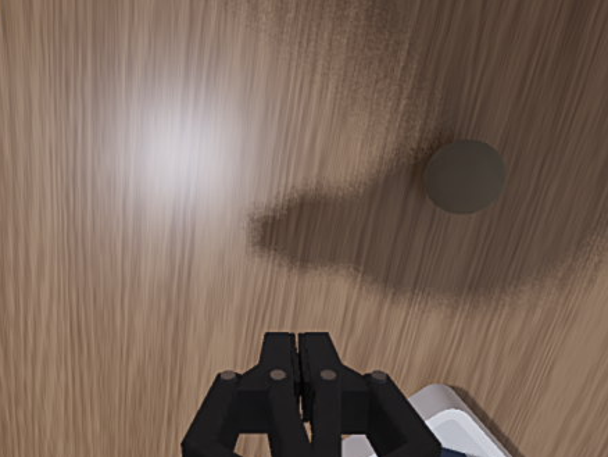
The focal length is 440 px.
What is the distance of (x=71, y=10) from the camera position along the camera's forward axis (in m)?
0.23

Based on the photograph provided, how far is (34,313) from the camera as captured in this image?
271mm

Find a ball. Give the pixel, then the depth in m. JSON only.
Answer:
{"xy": [465, 177], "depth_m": 0.229}

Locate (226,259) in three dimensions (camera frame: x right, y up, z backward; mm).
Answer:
(-49, -20, -271)

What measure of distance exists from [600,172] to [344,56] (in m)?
0.16

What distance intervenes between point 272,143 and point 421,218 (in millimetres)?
100

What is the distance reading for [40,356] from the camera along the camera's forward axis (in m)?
0.28

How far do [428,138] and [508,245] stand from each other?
8.5 cm

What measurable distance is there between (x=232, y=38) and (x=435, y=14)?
0.348ft

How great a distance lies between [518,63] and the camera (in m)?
0.25

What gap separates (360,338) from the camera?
0.29m

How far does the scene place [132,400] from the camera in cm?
29.6

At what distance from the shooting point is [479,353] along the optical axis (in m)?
0.30

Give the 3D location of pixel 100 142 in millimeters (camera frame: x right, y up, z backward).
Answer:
(-119, 50, -245)

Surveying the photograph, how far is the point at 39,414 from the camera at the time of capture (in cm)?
29.4
